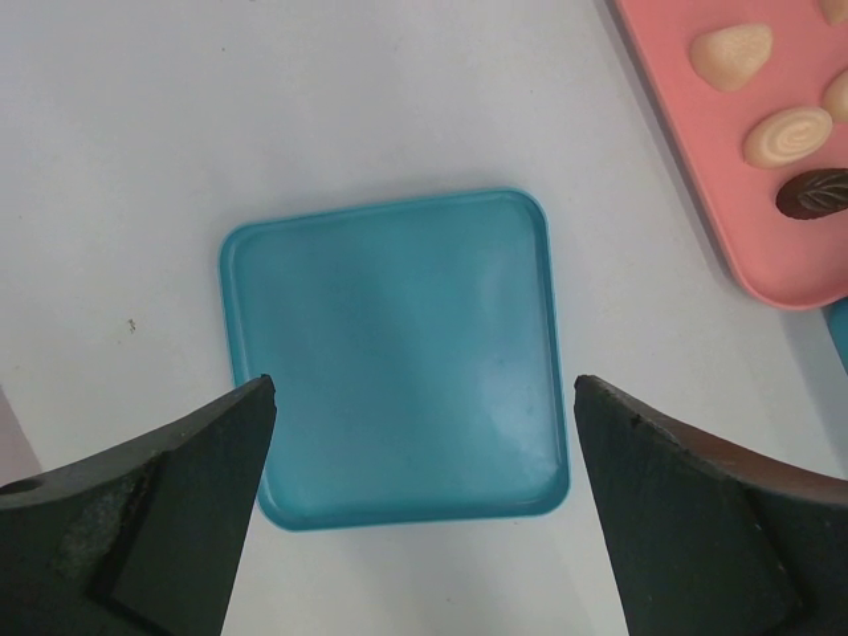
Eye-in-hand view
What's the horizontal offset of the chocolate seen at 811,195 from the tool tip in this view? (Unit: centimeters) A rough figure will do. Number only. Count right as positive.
19
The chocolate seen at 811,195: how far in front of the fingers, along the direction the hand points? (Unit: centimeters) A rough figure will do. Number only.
13
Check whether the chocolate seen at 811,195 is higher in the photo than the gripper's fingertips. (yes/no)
yes
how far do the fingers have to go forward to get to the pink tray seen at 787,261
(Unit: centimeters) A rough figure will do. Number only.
11
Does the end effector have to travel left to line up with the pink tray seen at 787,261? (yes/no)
no
